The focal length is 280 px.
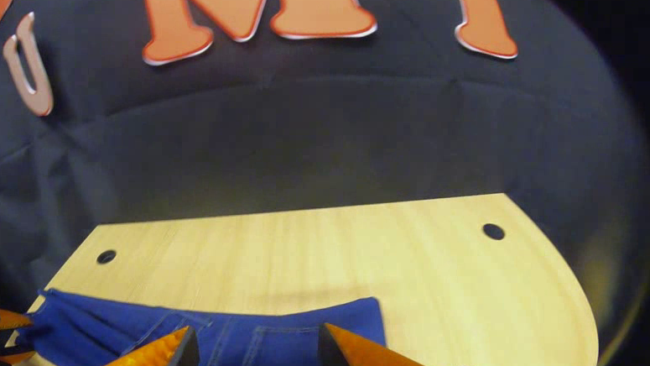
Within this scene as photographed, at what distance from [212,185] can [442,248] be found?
1.611ft

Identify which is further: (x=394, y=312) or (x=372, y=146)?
(x=372, y=146)

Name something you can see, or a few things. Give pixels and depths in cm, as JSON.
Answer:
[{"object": "bench", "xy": [450, 294], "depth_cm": 37.7}]

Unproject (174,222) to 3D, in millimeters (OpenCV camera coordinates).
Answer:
(-358, 102, 566)

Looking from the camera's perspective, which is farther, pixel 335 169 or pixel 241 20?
pixel 335 169

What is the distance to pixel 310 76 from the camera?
41.8 centimetres

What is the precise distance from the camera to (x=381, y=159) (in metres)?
0.53

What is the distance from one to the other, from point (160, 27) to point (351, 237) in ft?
1.83

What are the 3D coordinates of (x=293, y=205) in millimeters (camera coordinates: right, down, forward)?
(-70, 56, 589)

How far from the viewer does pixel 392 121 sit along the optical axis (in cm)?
48.3

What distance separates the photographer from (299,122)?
470 mm

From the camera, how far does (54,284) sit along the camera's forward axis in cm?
32.8

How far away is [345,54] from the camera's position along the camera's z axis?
0.40 meters

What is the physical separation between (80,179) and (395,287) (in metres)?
0.75

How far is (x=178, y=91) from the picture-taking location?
398 millimetres

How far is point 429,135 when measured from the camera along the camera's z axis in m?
0.51

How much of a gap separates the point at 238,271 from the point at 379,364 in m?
0.40
